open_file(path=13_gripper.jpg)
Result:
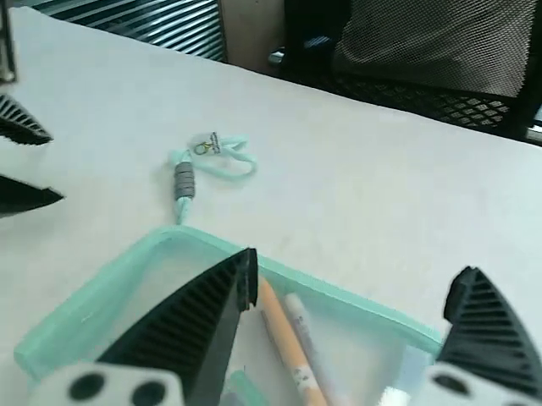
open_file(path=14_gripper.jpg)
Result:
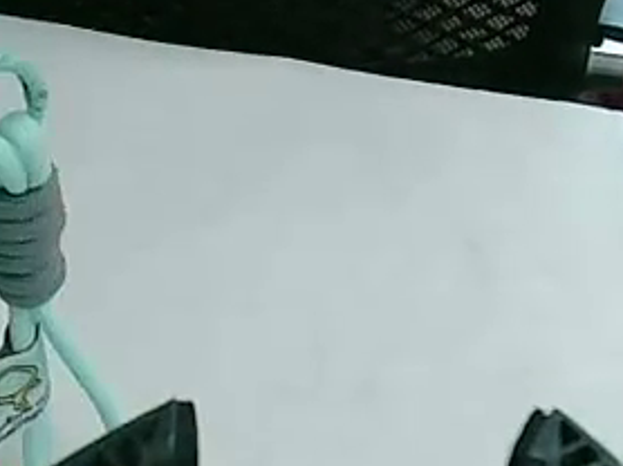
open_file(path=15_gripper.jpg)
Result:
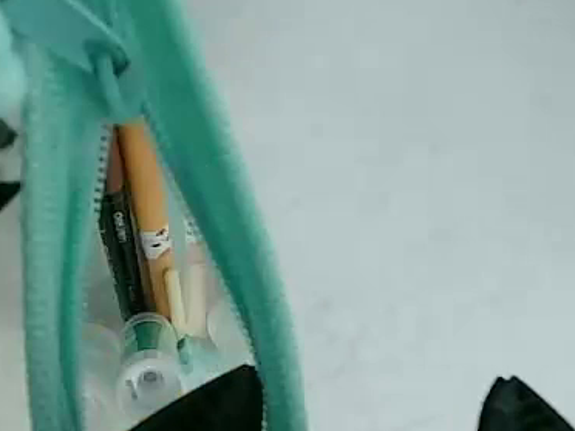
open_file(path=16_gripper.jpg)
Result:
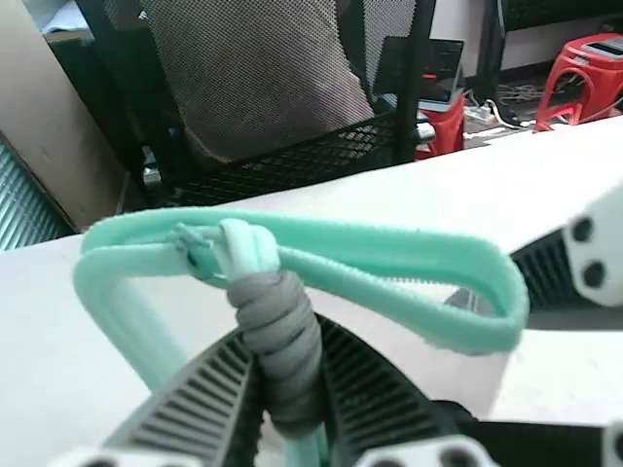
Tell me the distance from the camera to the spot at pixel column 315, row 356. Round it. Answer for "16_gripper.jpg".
~11 centimetres

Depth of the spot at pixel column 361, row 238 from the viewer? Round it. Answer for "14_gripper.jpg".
~38 centimetres

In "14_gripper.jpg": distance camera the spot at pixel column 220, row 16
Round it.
~66 centimetres

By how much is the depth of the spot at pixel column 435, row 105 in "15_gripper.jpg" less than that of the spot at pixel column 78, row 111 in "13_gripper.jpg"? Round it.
8 centimetres

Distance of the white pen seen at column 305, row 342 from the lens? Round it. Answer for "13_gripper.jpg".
~23 centimetres

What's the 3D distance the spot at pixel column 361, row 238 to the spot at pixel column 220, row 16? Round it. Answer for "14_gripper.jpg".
~32 centimetres

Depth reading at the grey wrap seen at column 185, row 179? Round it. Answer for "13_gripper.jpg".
~34 centimetres

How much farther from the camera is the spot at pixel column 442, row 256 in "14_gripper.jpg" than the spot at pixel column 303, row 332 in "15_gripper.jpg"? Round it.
5 centimetres

